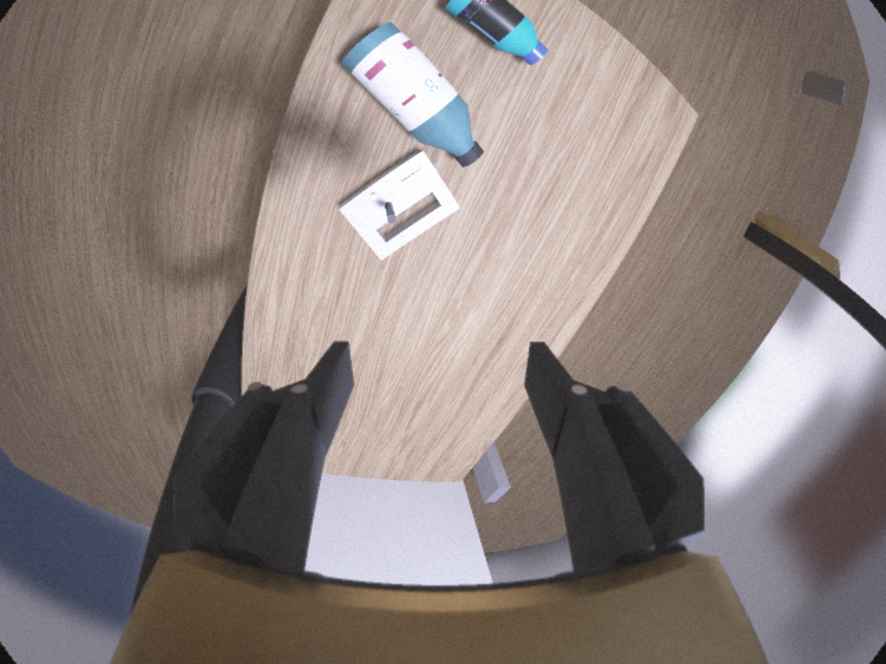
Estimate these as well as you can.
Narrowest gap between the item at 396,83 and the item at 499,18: 6cm
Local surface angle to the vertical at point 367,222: 90 degrees
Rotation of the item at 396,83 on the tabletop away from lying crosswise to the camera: 50 degrees
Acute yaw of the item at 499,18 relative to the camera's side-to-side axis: 37 degrees
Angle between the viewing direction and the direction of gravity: 39 degrees
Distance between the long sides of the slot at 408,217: 2cm
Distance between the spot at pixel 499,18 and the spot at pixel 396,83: 13cm
